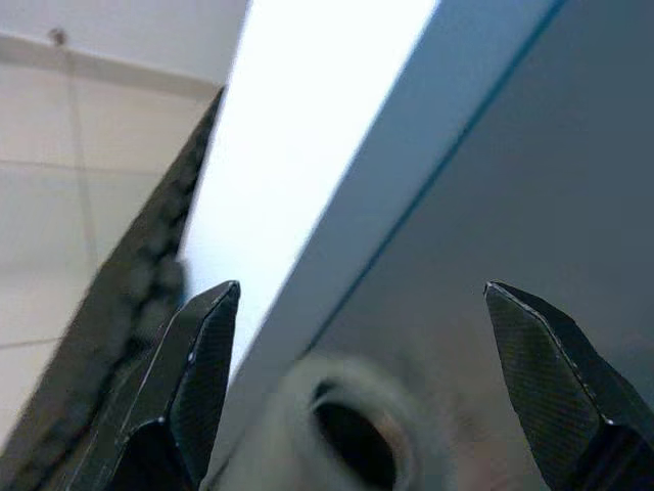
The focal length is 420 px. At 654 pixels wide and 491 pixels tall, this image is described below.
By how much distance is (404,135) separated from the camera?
0.162 m

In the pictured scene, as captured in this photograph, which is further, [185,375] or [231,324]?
[231,324]

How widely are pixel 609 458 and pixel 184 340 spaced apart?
7.5 cm

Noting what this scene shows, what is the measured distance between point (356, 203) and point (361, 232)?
0.022 meters

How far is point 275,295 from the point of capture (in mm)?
223

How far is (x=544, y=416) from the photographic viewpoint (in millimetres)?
82

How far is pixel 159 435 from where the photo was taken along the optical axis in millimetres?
64

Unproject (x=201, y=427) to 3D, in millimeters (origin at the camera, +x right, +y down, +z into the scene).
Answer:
(-23, 34, 77)

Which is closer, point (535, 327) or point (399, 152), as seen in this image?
point (535, 327)

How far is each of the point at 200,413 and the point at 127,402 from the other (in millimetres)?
14

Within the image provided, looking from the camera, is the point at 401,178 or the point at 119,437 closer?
the point at 119,437

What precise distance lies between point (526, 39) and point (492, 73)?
0.015m

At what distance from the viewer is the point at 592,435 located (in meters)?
0.067

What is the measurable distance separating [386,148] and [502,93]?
0.051 meters

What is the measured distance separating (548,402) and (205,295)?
0.249 feet

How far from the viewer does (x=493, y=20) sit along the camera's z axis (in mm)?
135

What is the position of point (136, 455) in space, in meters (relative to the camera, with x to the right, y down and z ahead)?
(-0.029, 0.033, 0.064)

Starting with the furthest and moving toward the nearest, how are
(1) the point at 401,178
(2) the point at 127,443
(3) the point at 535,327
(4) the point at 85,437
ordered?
(4) the point at 85,437 > (1) the point at 401,178 > (3) the point at 535,327 > (2) the point at 127,443

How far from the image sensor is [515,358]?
0.309 ft

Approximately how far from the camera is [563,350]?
7.8 centimetres

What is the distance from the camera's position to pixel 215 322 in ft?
0.287

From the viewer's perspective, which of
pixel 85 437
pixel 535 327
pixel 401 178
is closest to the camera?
pixel 535 327

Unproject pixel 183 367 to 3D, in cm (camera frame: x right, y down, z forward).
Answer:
(-2.5, 2.2, 7.2)
